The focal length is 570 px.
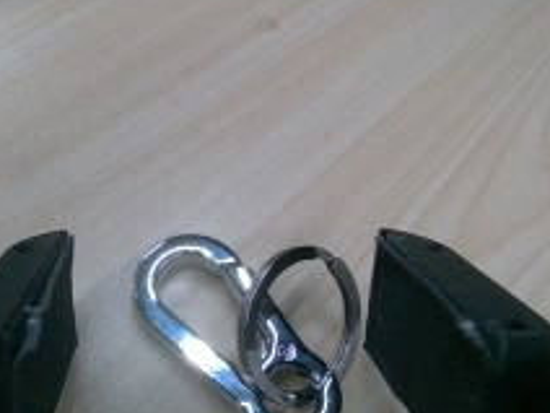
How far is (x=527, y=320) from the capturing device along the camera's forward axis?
0.075 metres

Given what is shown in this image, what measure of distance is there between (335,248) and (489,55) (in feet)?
0.282

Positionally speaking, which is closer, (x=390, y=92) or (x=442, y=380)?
(x=442, y=380)

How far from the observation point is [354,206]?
14.1cm

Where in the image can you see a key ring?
[247,336]

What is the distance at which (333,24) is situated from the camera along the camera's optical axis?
17.3 centimetres

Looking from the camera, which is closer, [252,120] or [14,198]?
[14,198]

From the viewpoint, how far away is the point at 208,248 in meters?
0.120

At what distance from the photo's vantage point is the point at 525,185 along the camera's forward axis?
157 millimetres

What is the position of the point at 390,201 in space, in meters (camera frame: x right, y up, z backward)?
(0.027, 0.001, -0.144)

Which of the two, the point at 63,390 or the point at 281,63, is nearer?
the point at 63,390

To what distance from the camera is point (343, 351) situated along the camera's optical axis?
11.5 centimetres

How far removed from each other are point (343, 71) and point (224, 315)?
0.081 metres

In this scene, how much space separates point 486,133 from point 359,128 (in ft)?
0.116

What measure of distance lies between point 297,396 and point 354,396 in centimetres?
1.5

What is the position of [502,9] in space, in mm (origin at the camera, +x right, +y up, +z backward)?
(69, 61, -195)

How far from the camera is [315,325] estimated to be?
0.122 m

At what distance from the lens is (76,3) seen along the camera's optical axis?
0.154 metres
